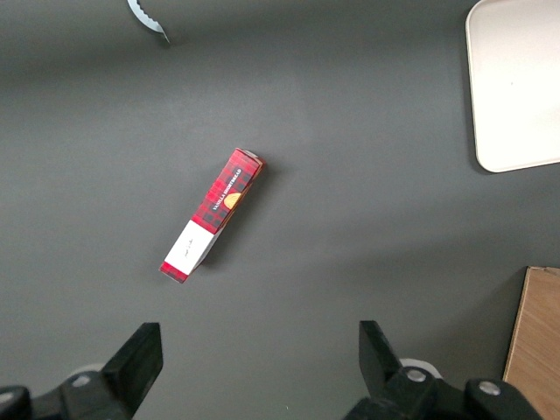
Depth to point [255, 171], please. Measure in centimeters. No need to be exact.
46

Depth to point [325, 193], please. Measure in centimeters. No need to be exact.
54

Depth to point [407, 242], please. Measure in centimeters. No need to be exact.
56

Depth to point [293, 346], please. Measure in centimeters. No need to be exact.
59

